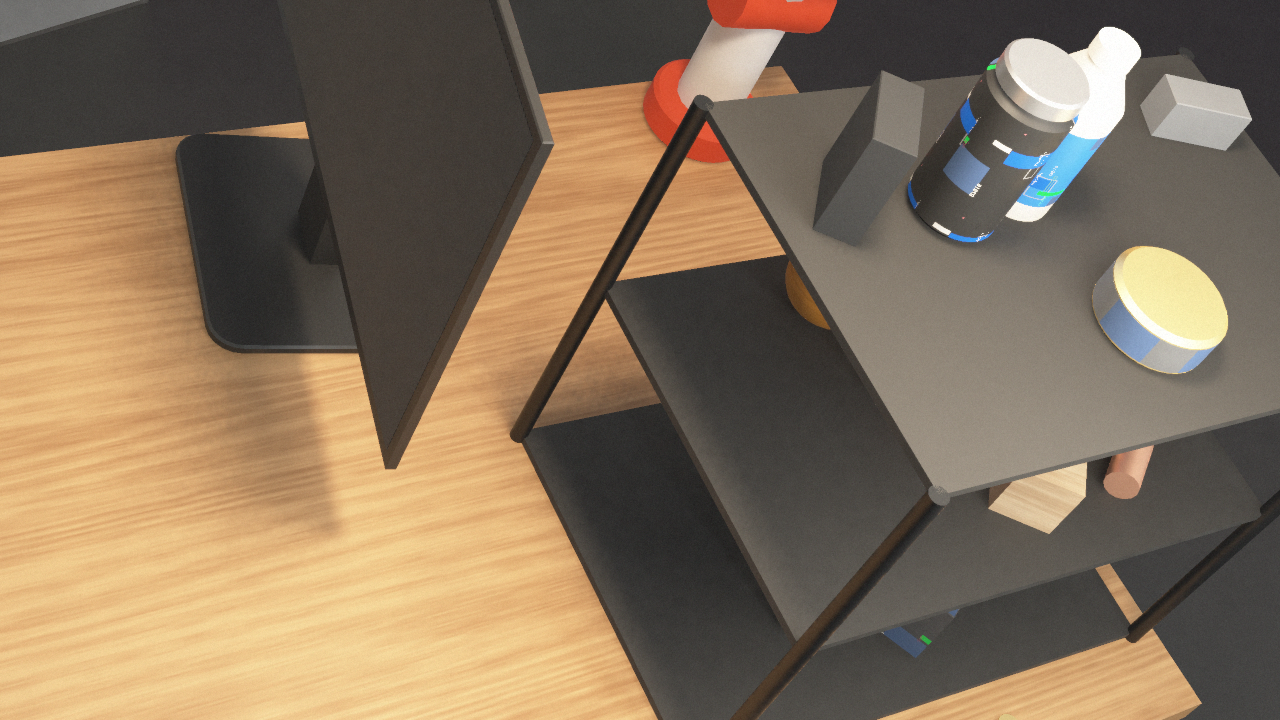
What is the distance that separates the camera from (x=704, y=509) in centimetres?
154.9

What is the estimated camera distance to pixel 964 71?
10.549 ft

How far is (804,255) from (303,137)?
0.599m

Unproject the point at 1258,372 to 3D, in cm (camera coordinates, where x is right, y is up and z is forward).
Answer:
(41.4, -0.8, 129.7)

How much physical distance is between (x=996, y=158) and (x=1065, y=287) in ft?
0.405

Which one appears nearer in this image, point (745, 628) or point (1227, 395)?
point (1227, 395)

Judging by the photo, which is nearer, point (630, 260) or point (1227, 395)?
point (1227, 395)

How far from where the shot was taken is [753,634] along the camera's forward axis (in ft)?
4.896

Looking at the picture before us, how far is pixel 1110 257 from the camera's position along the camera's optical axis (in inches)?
51.70

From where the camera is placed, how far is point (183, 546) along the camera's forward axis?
136.5 cm

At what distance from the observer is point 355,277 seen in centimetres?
141.1

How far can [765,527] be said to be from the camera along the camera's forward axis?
1.310m

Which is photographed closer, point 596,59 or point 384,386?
point 384,386

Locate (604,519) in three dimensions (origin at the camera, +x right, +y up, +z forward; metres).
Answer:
(-0.028, -0.124, 1.507)

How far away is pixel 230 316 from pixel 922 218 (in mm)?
552

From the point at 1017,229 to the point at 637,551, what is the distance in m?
0.402

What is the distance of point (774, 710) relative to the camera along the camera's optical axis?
1.457 meters
